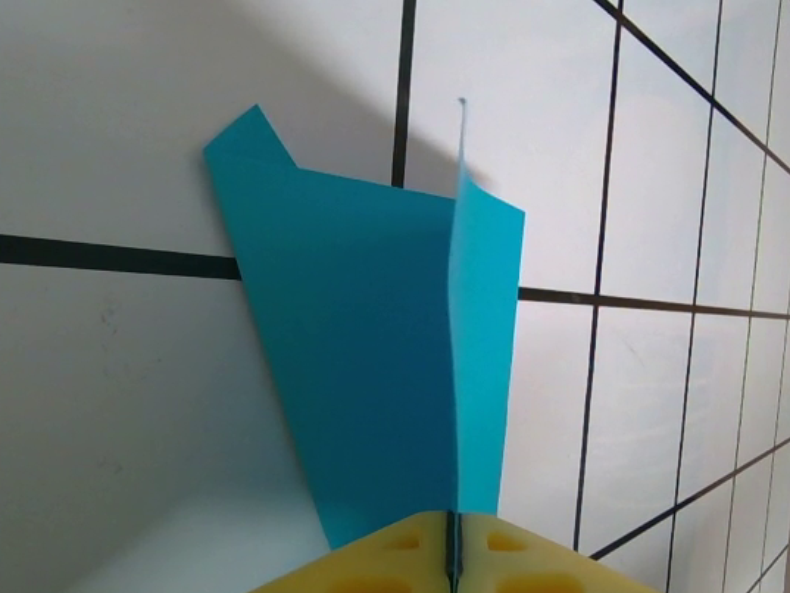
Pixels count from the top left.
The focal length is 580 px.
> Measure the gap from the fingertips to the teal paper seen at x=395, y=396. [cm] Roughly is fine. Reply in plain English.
approx 4 centimetres
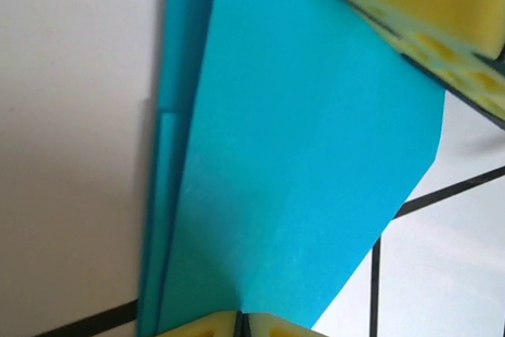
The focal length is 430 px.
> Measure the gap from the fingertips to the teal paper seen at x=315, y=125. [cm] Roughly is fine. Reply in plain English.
approx 5 centimetres
